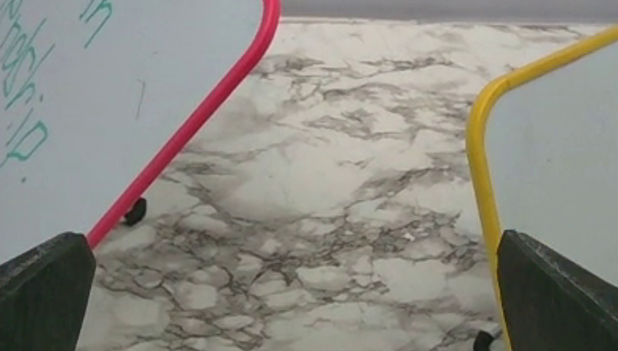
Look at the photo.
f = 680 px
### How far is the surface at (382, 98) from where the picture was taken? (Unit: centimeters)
66.9 centimeters.

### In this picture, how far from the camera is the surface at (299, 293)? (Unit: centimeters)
49.6 centimeters.

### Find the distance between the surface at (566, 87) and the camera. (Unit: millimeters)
305 millimeters.

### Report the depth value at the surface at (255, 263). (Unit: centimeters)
50.9 centimeters.

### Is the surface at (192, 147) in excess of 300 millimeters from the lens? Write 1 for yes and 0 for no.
1

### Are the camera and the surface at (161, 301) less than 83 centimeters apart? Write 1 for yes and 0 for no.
1

